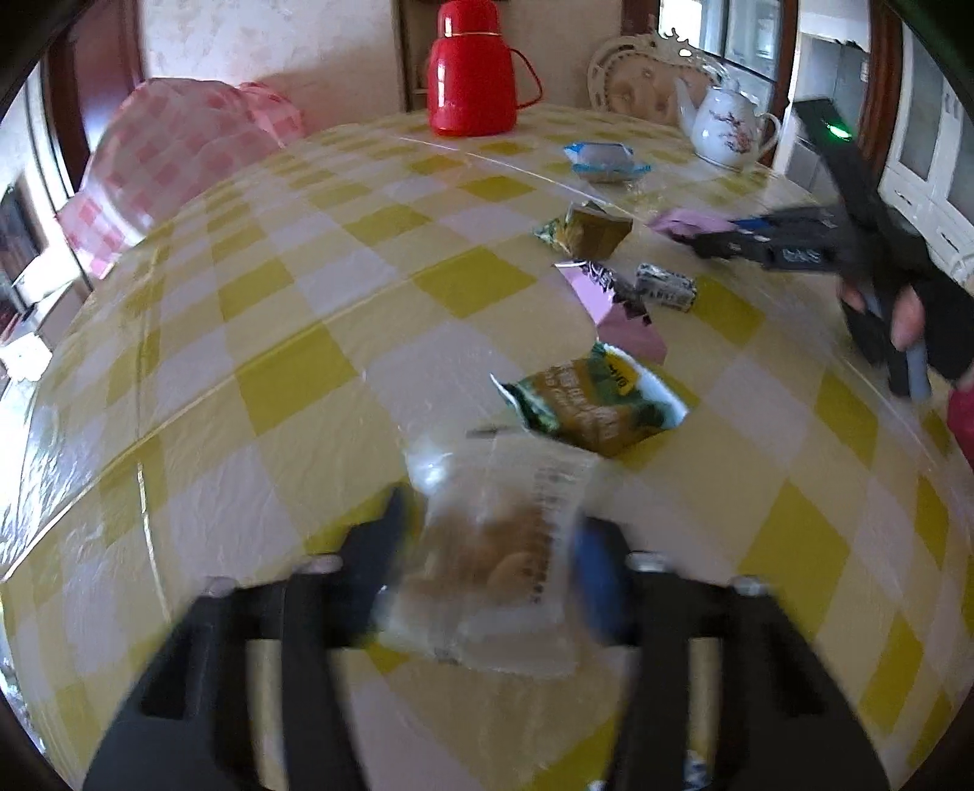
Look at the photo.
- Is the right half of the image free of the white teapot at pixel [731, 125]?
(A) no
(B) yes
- A
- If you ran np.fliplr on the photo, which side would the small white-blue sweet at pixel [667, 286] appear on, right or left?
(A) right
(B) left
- B
